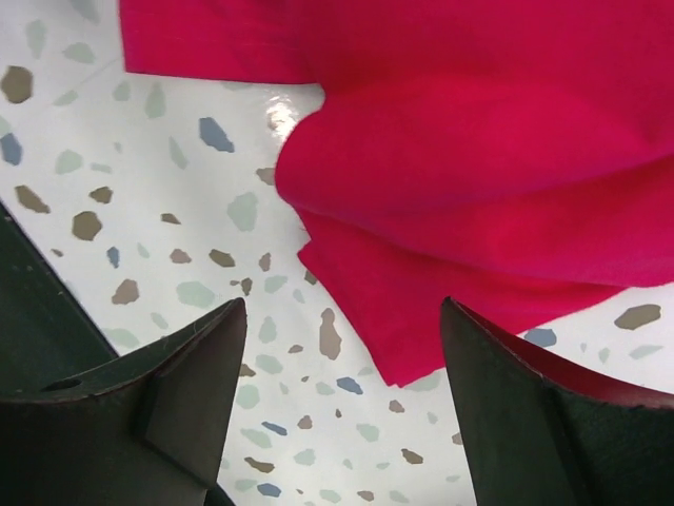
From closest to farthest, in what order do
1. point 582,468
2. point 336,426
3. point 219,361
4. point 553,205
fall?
point 582,468 < point 219,361 < point 553,205 < point 336,426

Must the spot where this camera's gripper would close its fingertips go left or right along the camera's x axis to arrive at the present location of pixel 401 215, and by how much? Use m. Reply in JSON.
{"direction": "right", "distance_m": 0.024}

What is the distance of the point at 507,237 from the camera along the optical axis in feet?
0.570

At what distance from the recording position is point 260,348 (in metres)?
0.230

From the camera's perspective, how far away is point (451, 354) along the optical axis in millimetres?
135

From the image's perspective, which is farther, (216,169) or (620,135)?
(216,169)

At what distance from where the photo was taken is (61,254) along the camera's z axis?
22.3 centimetres

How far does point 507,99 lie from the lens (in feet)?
0.487

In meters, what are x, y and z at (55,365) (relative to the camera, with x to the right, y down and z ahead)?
(-0.175, 0.064, 0.247)

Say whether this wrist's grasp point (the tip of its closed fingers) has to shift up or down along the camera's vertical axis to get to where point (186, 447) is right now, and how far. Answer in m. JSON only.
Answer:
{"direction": "down", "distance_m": 0.025}

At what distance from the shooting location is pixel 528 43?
0.473 ft

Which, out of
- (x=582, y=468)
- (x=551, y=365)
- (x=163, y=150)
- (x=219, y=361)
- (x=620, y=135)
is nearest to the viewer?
(x=582, y=468)

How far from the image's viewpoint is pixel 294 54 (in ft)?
0.554

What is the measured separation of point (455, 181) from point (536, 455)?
10.1cm

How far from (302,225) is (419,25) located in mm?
96

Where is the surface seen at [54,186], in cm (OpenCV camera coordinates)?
(-14.8, -3.7, 20.9)

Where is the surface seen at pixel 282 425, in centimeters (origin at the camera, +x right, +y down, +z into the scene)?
(-3.8, 10.0, 24.9)

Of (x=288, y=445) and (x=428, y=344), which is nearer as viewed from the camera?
(x=428, y=344)

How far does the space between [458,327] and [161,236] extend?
0.158m

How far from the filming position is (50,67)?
0.187m

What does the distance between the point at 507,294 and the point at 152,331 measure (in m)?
0.192

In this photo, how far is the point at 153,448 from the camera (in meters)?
0.078

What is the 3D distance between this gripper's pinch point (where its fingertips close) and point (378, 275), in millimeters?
56

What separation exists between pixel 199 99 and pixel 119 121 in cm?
4.2

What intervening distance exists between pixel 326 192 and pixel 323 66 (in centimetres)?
4.9

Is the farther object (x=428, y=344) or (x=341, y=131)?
(x=428, y=344)

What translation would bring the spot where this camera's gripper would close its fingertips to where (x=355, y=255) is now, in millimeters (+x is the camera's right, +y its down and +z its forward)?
(6, -20, 48)
